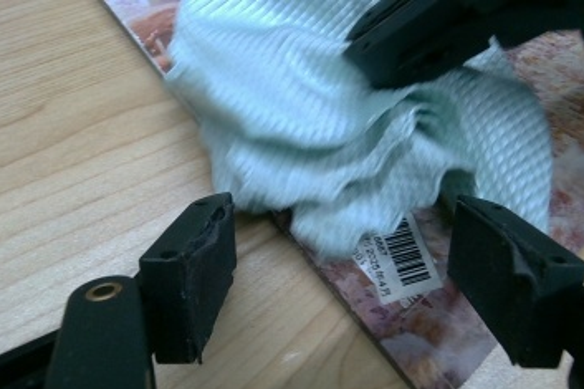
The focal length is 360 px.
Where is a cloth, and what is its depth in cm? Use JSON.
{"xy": [339, 151], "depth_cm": 10.4}
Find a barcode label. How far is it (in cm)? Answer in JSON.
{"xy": [394, 259], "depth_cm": 10.5}
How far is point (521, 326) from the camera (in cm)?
6.6
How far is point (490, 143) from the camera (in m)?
0.091
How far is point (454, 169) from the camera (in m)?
0.090
